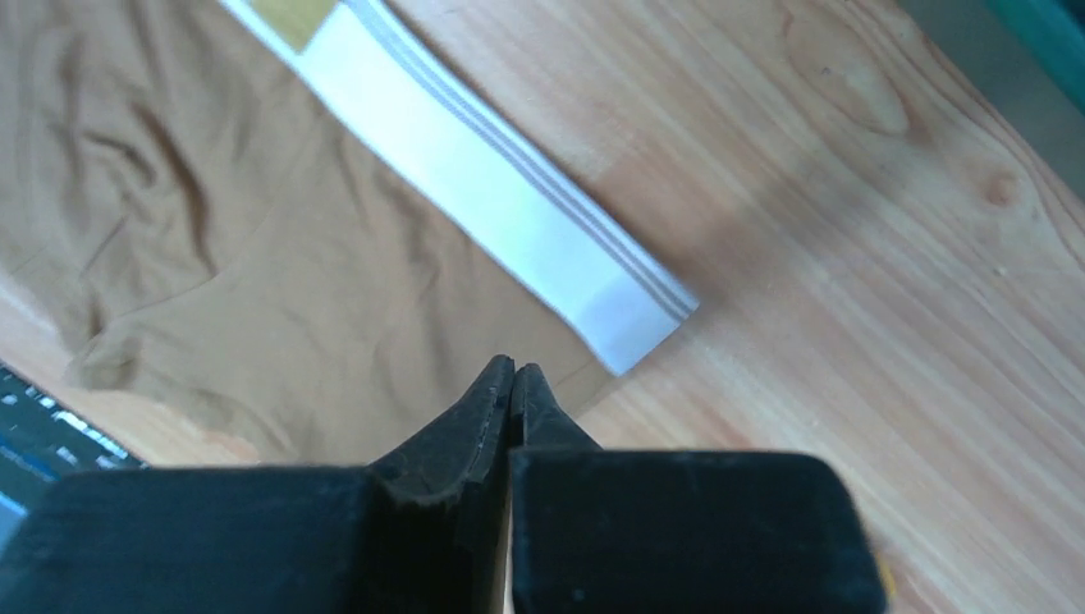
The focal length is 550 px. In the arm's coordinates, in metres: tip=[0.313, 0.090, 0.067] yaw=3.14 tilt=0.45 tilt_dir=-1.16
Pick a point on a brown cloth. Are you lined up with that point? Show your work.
Brown cloth: at (265, 291)
Where the gripper would land: (546, 297)
Offset right in the picture ≈ -0.119 m
Offset up in the picture ≈ -0.011 m
Picture right, in the arm's axes = (cos(yaw), sin(yaw)) = (cos(3.14), sin(3.14)) = (-1.000, 0.002)
Picture up, in the arm's axes = (-sin(yaw), cos(yaw)) = (-0.002, -1.000)
Move = offset right × picture right + offset up × picture up = -0.119 × (-1.000, 0.002) + (-0.011) × (-0.002, -1.000) = (0.119, 0.011) m
New position = tip + move = (0.313, 0.090) + (0.119, 0.011) = (0.432, 0.101) m
Distance to move = √(0.119² + 0.011²) = 0.120 m
Lined up (within 0.02 m)? 0.120 ≥ 0.02, so no
